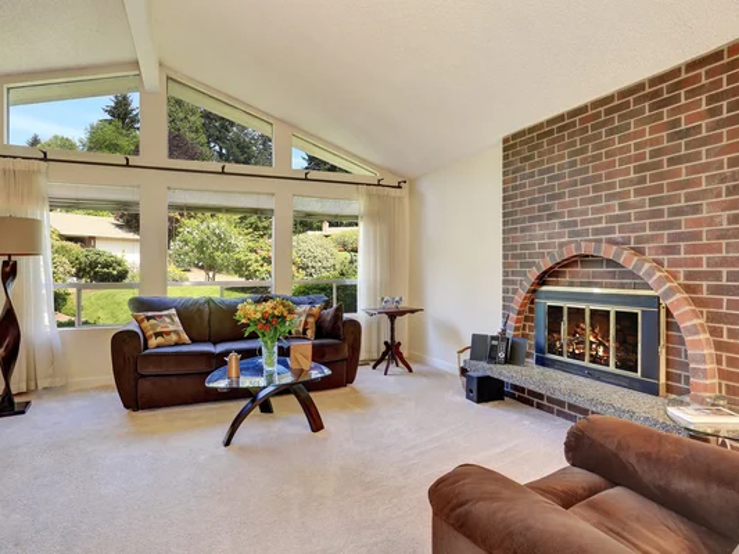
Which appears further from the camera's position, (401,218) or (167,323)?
(401,218)

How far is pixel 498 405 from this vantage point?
3.46 metres

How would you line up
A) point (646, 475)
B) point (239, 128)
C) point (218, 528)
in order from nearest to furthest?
point (646, 475) < point (218, 528) < point (239, 128)

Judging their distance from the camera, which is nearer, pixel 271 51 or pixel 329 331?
pixel 271 51

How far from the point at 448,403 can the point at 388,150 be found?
278 cm

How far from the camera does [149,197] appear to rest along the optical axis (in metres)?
4.20

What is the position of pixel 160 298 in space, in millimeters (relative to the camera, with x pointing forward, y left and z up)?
(3924, 2016, -206)

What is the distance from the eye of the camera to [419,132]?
4074 millimetres

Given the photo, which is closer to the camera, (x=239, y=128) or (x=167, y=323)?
(x=167, y=323)

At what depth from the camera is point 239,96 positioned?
449 centimetres

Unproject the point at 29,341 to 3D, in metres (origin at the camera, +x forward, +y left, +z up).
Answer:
(3.73, 3.14, -0.60)

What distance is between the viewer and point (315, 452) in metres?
2.52

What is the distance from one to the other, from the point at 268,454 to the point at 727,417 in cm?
234

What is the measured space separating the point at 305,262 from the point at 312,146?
1.41 meters

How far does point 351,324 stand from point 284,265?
1.29 m

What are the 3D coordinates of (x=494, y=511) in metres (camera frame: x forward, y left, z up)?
(0.99, -0.29, -0.55)

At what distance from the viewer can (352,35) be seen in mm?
2966

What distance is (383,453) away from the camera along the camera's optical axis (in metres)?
2.52

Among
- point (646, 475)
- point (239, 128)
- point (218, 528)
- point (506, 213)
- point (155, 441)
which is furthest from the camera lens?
point (239, 128)

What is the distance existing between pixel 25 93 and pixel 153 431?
3.55m

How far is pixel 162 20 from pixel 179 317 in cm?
255

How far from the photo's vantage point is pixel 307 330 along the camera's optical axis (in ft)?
13.3

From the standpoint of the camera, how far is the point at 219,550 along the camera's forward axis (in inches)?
64.3
